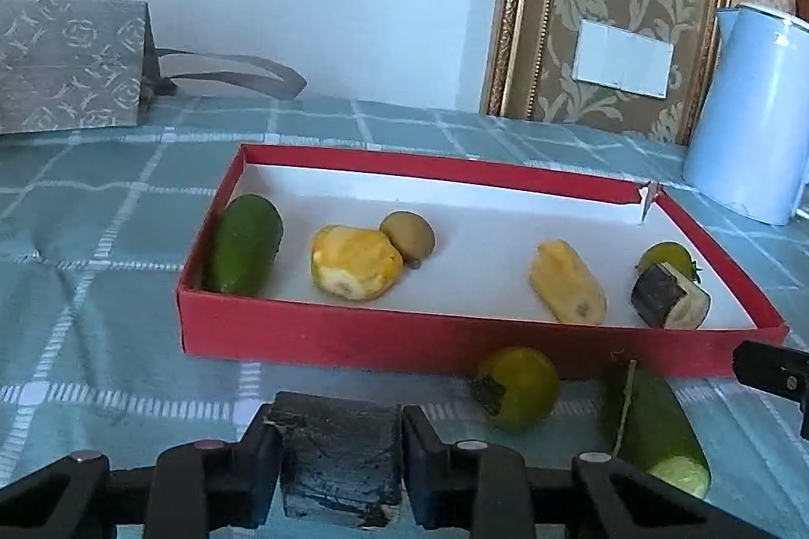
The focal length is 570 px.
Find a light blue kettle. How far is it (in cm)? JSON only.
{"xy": [750, 160], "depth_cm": 48.0}
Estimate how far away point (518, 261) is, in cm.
33.2
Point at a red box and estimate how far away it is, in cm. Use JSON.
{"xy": [309, 330], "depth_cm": 22.6}
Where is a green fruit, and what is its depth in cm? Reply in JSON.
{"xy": [247, 238], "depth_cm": 26.5}
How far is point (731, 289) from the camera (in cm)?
29.2
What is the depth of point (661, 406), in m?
0.191
